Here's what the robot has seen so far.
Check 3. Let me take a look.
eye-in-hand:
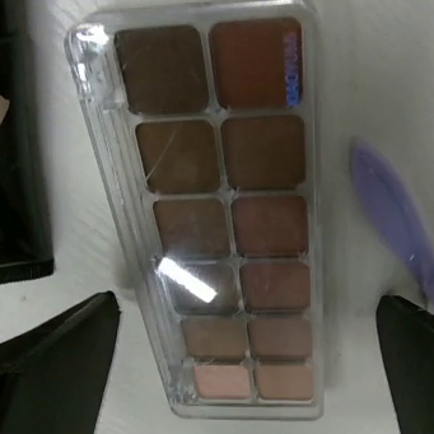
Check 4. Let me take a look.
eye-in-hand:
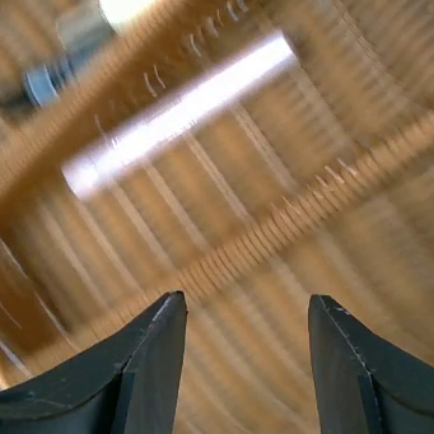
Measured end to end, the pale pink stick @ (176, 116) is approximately 0.125 meters.
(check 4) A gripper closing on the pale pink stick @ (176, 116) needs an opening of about 0.017 meters.
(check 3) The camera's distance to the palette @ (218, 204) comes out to 0.127 meters.
